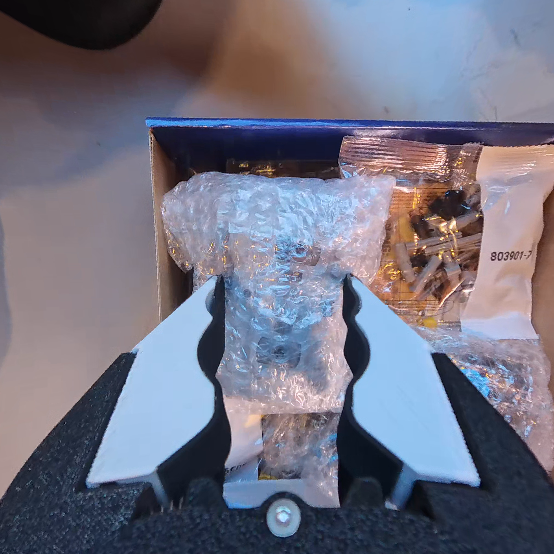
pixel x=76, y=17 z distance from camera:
21 centimetres
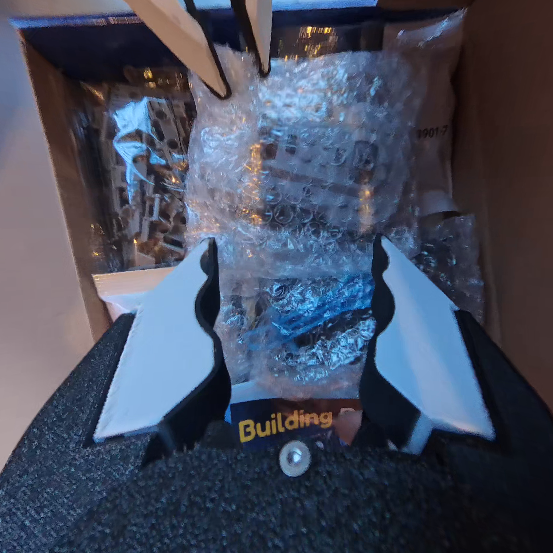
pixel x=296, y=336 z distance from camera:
15 centimetres
